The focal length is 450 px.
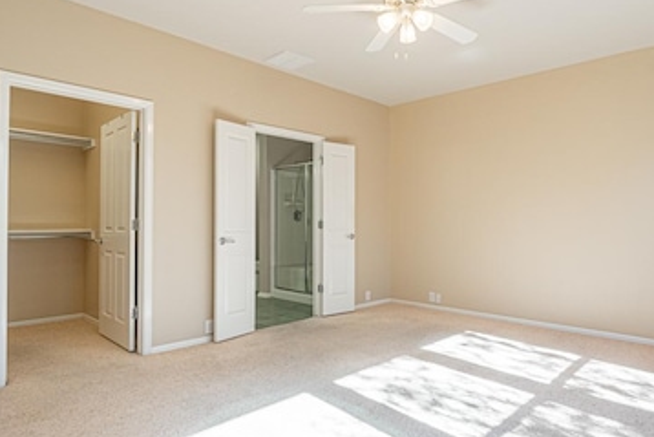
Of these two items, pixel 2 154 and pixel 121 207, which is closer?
pixel 2 154

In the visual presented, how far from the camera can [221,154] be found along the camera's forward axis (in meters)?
4.41

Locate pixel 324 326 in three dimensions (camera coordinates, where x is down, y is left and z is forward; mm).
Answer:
(1165, -11, 4944)

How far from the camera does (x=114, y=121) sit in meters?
4.46

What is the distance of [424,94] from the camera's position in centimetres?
564

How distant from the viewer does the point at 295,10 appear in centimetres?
355

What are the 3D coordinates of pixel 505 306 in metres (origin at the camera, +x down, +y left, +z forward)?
(1.00, -2.07, 4.96)

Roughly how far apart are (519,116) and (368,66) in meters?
1.79

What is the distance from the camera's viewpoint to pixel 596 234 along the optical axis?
165 inches

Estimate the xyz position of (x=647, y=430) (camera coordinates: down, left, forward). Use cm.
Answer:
(116, -177, 230)

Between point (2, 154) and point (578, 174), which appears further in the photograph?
point (578, 174)

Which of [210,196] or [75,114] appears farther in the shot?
[75,114]

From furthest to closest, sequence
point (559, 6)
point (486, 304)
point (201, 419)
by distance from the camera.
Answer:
1. point (486, 304)
2. point (559, 6)
3. point (201, 419)

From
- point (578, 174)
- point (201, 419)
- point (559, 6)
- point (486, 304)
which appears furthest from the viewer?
point (486, 304)

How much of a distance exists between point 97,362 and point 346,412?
2.22 m

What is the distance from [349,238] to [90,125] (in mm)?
3251

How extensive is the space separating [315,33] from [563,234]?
10.4 feet

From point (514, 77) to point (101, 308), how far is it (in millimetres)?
4992

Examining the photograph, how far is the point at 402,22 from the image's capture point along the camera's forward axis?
2.85 meters

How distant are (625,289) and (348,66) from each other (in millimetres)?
3577

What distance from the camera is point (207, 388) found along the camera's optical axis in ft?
10.5

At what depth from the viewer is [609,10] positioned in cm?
321

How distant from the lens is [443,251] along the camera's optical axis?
560 centimetres
